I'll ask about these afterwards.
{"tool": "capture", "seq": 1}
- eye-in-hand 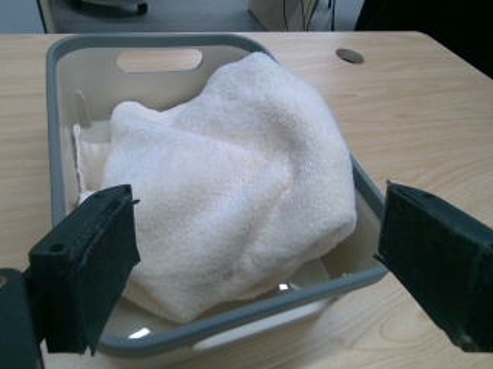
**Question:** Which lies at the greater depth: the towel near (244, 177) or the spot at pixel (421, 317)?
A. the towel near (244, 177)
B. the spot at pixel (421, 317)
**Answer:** B.

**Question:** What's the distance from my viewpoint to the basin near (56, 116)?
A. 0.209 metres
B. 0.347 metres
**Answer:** A.

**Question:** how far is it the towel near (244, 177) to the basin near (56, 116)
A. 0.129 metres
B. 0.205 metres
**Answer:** A.

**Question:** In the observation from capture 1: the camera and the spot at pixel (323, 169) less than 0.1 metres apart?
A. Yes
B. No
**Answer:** B.

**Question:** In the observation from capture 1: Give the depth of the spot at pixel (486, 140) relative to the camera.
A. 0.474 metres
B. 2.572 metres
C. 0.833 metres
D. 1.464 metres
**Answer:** A.

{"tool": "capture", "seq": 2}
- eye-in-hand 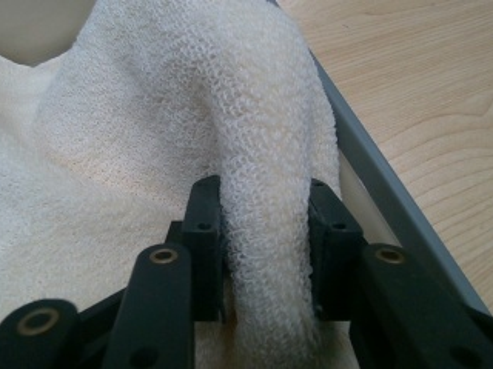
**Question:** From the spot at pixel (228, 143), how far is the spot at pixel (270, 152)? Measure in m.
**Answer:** 0.011 metres.

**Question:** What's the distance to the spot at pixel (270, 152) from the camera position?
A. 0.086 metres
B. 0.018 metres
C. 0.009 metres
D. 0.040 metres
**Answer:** A.

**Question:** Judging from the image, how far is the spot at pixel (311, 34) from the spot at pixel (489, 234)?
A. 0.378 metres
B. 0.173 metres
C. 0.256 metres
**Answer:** B.

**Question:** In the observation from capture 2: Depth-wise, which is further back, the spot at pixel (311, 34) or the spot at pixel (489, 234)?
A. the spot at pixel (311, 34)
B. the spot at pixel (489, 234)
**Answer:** A.

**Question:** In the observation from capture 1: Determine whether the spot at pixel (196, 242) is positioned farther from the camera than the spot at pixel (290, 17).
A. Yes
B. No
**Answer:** B.

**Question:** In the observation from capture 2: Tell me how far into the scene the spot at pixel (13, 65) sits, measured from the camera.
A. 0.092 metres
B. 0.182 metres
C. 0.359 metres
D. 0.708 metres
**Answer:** B.

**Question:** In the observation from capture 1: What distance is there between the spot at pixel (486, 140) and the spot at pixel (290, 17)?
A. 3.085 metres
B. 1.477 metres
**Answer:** B.

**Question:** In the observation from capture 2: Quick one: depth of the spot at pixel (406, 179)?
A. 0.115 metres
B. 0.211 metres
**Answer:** B.

